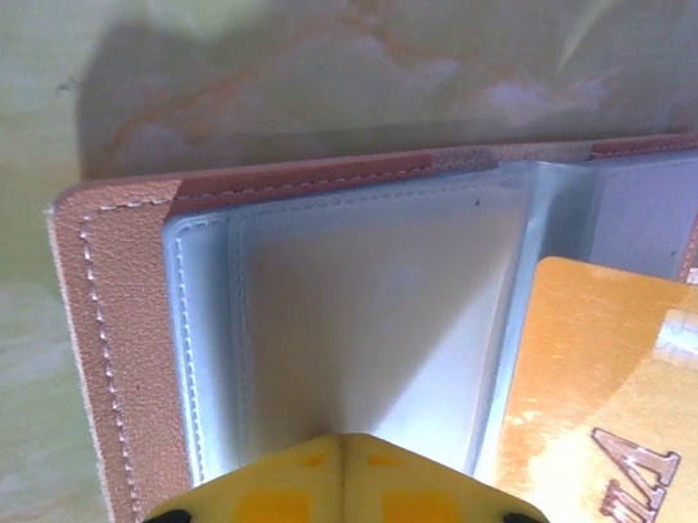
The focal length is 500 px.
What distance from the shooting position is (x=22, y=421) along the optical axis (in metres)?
0.070

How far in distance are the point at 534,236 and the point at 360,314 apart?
43 millimetres

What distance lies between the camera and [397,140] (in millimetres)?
87

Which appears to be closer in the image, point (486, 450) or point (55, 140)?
point (55, 140)

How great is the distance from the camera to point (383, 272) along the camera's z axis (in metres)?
0.084

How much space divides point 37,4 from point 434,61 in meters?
0.058

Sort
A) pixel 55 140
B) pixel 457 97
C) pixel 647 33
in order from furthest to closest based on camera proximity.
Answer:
pixel 647 33
pixel 457 97
pixel 55 140

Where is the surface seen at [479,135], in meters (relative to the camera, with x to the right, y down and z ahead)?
(0.025, -0.024, 0.096)

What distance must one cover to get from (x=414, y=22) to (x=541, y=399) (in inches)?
3.30

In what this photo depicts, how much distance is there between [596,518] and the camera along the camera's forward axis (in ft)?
0.357

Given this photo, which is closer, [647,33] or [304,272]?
[304,272]

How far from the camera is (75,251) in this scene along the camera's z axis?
0.061 m

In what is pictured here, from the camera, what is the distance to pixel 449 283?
9.3 cm

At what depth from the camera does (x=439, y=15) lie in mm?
83

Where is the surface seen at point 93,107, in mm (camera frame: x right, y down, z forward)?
(-32, -19, 61)

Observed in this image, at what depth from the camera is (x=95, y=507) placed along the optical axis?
8.2 centimetres

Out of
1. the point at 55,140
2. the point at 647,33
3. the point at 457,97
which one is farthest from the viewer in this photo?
the point at 647,33

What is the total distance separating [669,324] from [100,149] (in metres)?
0.097

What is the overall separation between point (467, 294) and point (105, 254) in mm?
64

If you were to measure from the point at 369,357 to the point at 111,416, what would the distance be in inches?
1.66

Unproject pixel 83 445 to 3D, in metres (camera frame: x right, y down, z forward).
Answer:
(-0.042, 0.029, 0.077)

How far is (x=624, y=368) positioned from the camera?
0.322 feet
